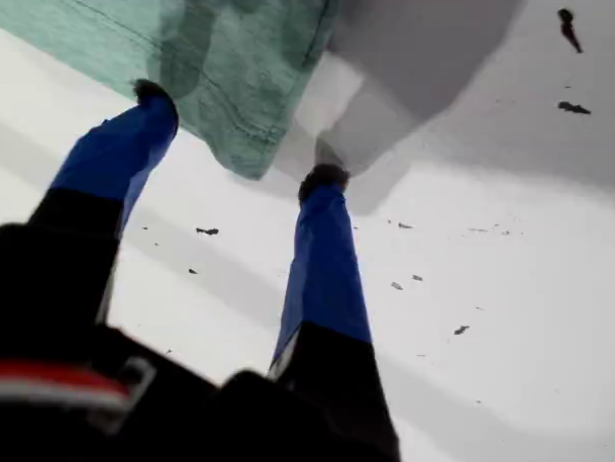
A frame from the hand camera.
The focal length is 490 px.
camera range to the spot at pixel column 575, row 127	120 millimeters
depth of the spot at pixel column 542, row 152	127 millimeters
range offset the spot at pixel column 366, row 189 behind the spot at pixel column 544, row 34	49 millimeters
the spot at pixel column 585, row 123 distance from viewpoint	119 millimeters
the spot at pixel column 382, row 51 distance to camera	131 millimeters
